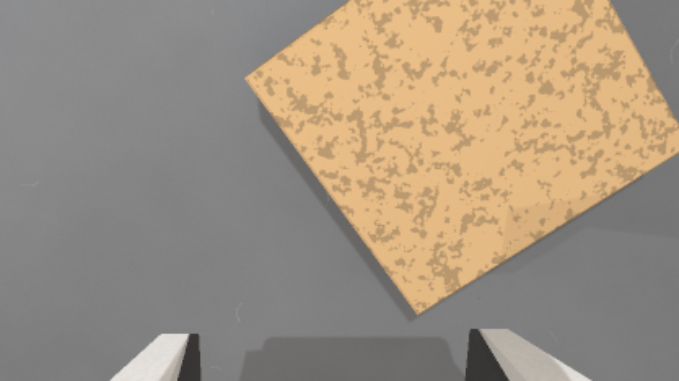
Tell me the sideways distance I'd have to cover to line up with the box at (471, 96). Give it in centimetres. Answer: 4.1 cm to the right, roughly.
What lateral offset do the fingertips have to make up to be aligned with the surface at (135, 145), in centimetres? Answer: 5.7 cm to the left, approximately.
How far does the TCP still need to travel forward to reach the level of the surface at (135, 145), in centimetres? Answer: Roughly 9.1 cm ahead of the tips.
